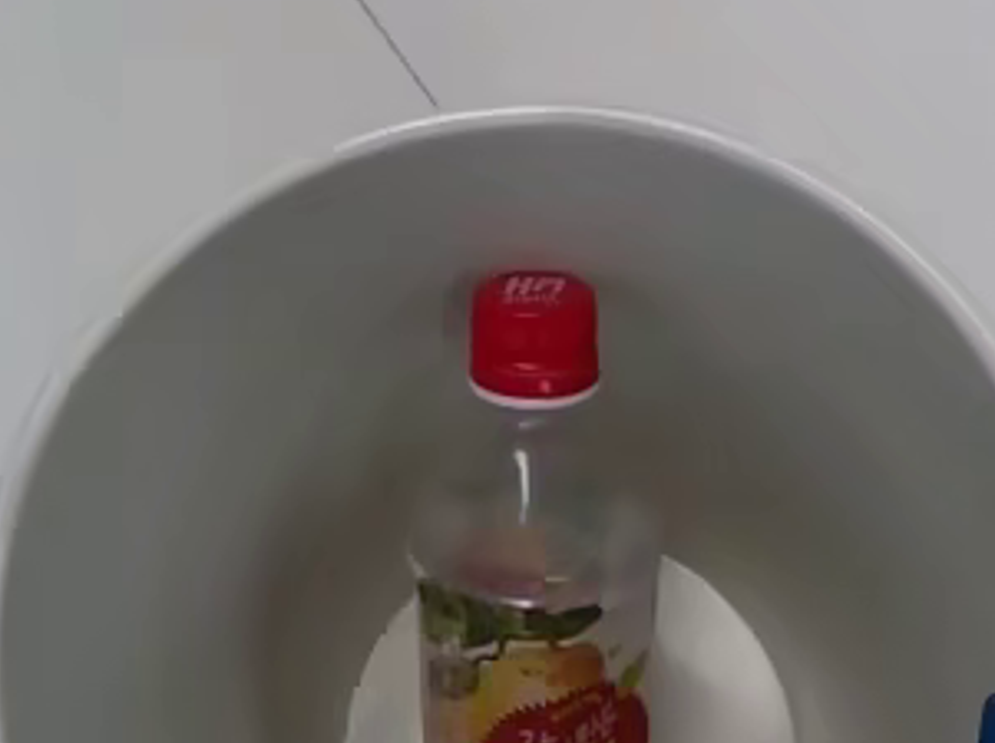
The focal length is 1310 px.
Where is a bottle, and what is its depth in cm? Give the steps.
Pixel: (540, 602)
Endpoints: (421, 634), (649, 634)
Size in pixels = 649 - 421 = 228 px
Physical size ≈ 5.9 cm
Distance from the camera = focal length · physical size / size in pixels = 1310 · 5.9 / 228 = 33.9 cm
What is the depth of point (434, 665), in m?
0.337
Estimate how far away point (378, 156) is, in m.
0.284
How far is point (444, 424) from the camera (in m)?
0.386
